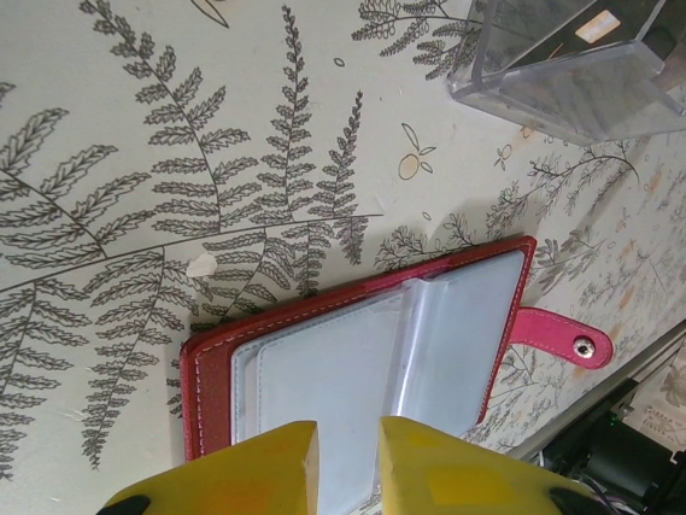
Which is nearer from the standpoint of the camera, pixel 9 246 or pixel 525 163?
pixel 9 246

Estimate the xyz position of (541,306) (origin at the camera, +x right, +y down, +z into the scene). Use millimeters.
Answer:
(108, 27, 255)

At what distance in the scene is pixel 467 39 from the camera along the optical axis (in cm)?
13.6

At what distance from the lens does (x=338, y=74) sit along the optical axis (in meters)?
0.112

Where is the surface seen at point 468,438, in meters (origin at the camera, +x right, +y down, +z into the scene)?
(0.071, 0.102, 0.262)

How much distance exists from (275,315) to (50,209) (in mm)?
58

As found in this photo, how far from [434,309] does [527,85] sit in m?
0.077

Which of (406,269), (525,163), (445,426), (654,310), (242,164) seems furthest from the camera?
(654,310)

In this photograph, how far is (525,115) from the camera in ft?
0.531

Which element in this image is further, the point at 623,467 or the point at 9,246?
the point at 623,467

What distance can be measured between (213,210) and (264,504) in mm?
64

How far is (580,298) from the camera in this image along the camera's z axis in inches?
11.48

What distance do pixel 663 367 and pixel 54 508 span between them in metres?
0.727

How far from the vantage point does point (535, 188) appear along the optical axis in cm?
19.8

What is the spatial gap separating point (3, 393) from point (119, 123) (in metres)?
0.057

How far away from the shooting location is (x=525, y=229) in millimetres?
206

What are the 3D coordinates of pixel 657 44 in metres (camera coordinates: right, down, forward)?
(0.093, -0.063, 0.140)

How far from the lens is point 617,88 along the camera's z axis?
13.5cm

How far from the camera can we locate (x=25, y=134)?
0.252 feet

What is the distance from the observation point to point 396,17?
0.117 m

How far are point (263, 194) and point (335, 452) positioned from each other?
97mm

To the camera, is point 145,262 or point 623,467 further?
point 623,467

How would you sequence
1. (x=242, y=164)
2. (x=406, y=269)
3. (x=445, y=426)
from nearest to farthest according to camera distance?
1. (x=242, y=164)
2. (x=406, y=269)
3. (x=445, y=426)
